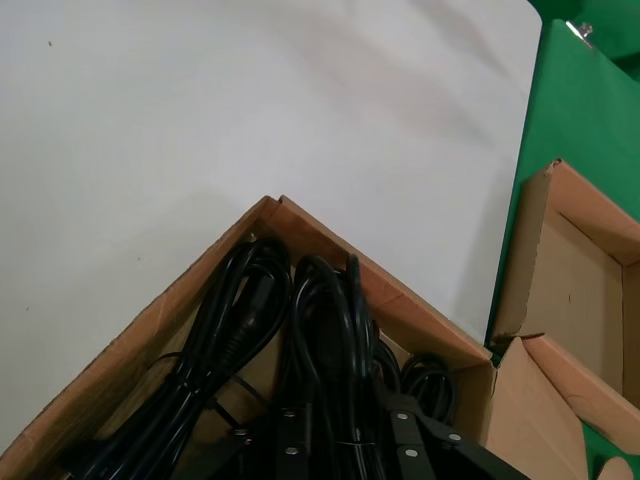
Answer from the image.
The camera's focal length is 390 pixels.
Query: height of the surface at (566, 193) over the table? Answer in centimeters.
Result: 2.2 centimeters.
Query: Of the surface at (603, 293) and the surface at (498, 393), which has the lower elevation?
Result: The surface at (603, 293).
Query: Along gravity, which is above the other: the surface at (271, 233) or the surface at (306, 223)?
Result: The surface at (306, 223).
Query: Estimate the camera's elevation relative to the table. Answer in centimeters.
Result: 24.9 centimeters.
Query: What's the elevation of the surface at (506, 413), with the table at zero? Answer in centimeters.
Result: 4.4 centimeters.
